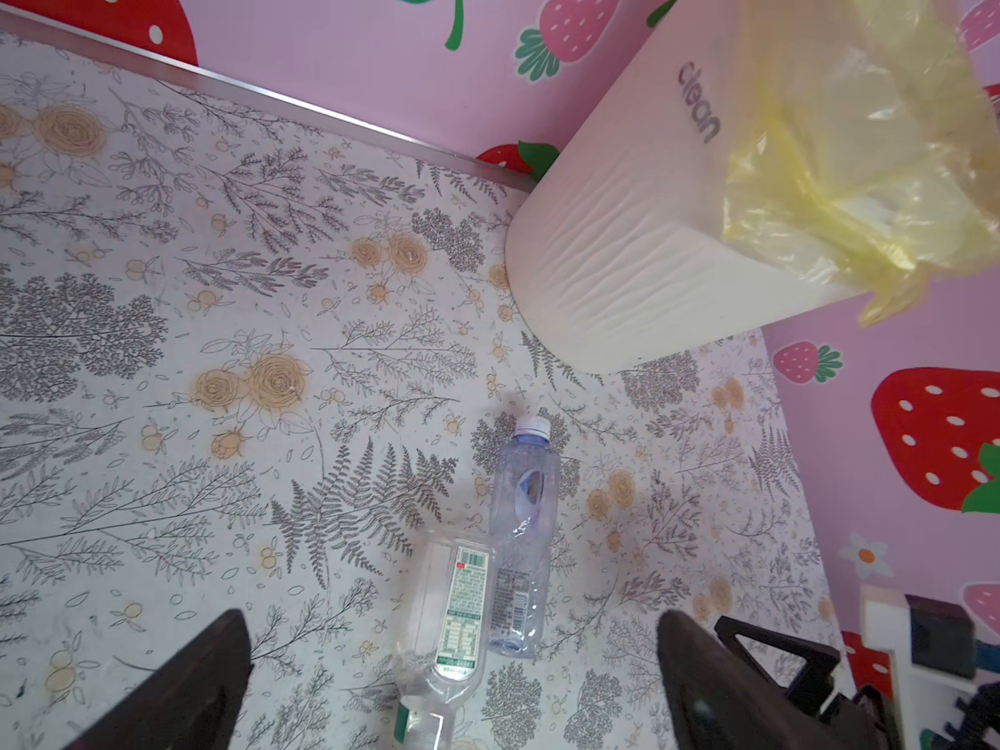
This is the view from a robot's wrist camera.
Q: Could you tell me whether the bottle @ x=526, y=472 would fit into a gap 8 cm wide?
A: yes
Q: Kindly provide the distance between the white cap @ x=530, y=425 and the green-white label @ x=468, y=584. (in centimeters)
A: It comes to 14.2 cm.
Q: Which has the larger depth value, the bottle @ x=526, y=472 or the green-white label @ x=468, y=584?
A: The bottle is the more distant one.
